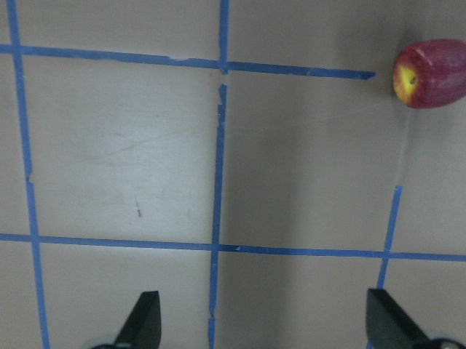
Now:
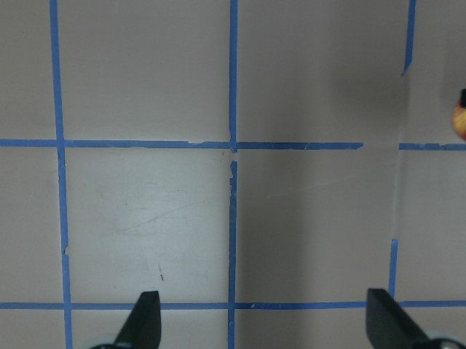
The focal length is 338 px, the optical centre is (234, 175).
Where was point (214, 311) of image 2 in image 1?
[196, 252]
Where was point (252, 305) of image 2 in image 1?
[237, 247]
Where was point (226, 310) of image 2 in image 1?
[209, 252]
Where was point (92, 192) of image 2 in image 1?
[57, 112]
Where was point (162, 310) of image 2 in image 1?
[140, 249]
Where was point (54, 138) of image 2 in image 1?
[9, 43]
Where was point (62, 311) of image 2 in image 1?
[29, 244]
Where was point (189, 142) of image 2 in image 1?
[171, 58]
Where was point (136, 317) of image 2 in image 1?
on the gripper
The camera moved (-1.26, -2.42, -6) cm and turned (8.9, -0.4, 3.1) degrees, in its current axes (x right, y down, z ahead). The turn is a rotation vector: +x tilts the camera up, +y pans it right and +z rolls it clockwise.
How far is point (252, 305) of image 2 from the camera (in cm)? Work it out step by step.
In image 1: (237, 247)
Lens distortion: small
Without the rotation = (237, 247) rotated by (-8.9, 0.4, -3.1) degrees = (245, 304)
Disparity in x = 245 - 252 = -7 px, too small to triangulate
Depth ≈ 50.1 cm
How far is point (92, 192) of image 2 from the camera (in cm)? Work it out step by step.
In image 1: (57, 112)
Lens distortion: small
Without the rotation = (57, 112) rotated by (-8.9, 0.4, -3.1) degrees = (61, 175)
Disparity in x = 61 - 92 = -31 px
Pixels from centre = 61 - 234 = -173 px
Depth = (focal length * move right - pixels from centre * move ahead) / disparity = (338 * (-1.26) - (-173) * (-6)) / (-31) = (-425.88 - 1038) / (-31) = -1463.88 / (-31) = 47.2 cm
